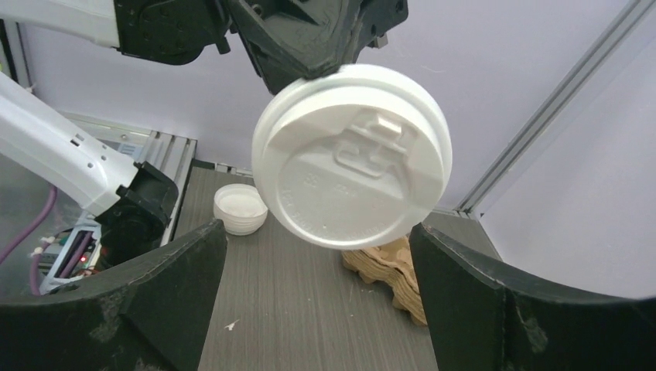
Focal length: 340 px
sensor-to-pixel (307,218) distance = 15.5 centimeters
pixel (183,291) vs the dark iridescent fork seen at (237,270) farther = not in view
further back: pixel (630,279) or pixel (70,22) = pixel (630,279)
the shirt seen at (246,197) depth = not in frame
